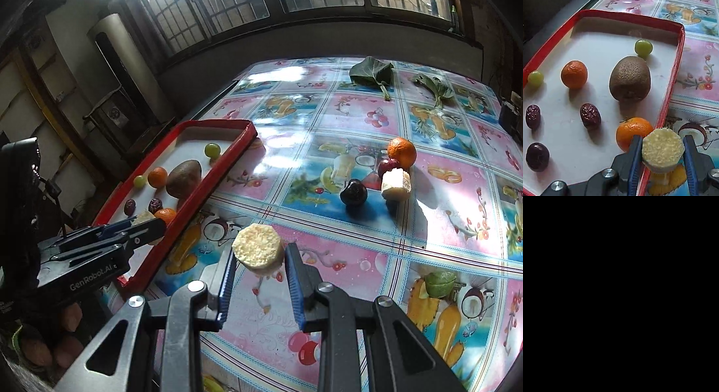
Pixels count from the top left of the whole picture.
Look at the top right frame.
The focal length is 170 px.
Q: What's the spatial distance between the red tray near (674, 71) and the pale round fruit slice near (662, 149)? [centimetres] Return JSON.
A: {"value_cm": 11.4}
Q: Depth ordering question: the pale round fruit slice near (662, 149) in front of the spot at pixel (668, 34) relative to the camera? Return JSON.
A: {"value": true}
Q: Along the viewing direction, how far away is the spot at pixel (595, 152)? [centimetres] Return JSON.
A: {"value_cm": 17.9}
